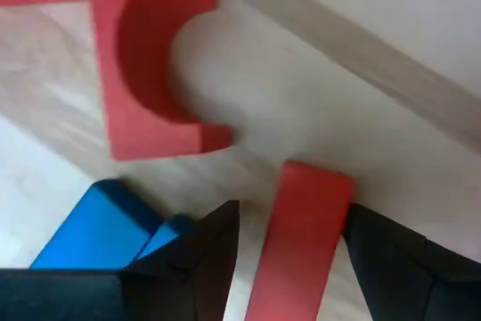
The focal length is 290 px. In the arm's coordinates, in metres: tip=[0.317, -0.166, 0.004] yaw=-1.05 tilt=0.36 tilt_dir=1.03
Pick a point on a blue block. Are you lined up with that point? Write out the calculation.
Blue block: at (99, 241)
Spot straight below the gripper: (293, 213)
Gap right in the image ≈ -0.067 m
Gap up in the image ≈ -0.009 m
Image right, in the arm's axes = (cos(yaw), sin(yaw)) = (cos(-1.05), sin(-1.05)) = (0.498, -0.867)
Image up, in the arm's axes = (-sin(yaw), cos(yaw)) = (0.867, 0.498)
Move = gap right × image right + gap up × image up = -0.067 × (0.498, -0.867) + (-0.009) × (0.867, 0.498) = (-0.041, 0.054) m
New position = tip + move = (0.317, -0.166) + (-0.041, 0.054) = (0.276, -0.112) m
Length of the move = √((-0.041)² + 0.054²) = 0.068 m
Lined up (within 0.02 m)? 0.068 ≥ 0.02, so no
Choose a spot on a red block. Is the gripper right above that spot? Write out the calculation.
Red block: at (314, 195)
Spot straight below the gripper: (293, 213)
Gap right in the image ≈ 0.008 m
Gap up in the image ≈ 0.008 m
Image right, in the arm's axes = (cos(yaw), sin(yaw)) = (cos(-1.05), sin(-1.05)) = (0.498, -0.867)
Image up, in the arm's axes = (-sin(yaw), cos(yaw)) = (0.867, 0.498)
Move = gap right × image right + gap up × image up = 0.008 × (0.498, -0.867) + 0.008 × (0.867, 0.498) = (0.011, -0.003) m
New position = tip + move = (0.317, -0.166) + (0.011, -0.003) = (0.328, -0.169) m
Length of the move = √(0.011² + (-0.003)²) = 0.011 m
Lined up (within 0.02 m)? 0.011 < 0.02, so yes
